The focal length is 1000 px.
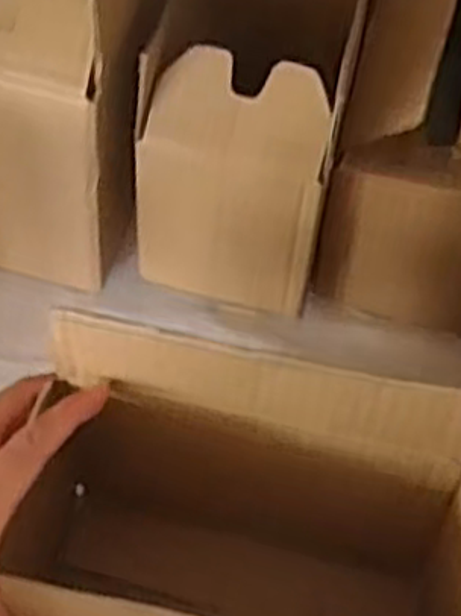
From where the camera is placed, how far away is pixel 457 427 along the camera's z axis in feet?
1.26

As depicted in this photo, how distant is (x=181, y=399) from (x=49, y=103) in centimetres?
15.8

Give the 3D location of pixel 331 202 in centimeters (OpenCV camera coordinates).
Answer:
(5.1, -5.4, 52.7)

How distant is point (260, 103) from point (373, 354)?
0.575 feet

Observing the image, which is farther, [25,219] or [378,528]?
[25,219]

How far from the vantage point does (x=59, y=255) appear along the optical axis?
0.56 m

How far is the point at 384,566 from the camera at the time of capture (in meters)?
0.47

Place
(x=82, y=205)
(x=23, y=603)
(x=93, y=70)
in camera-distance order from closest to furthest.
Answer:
(x=23, y=603)
(x=93, y=70)
(x=82, y=205)

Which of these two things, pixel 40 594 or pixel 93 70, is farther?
pixel 93 70

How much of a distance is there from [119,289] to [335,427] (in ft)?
0.74

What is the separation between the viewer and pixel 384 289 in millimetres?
565

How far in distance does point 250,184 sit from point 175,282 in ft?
0.33

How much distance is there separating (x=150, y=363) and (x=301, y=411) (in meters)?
0.06

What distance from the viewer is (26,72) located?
18.18 inches

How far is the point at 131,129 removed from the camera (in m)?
0.49

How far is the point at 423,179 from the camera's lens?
1.675 ft

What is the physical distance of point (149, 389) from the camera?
0.42 m

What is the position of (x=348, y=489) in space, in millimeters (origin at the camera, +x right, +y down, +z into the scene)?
(55, 86, 482)

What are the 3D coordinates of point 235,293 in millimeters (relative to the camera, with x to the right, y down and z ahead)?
(2, -8, 570)

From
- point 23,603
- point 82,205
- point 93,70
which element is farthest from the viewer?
point 82,205

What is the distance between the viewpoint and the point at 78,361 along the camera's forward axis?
0.41 meters

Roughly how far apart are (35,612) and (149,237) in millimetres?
242
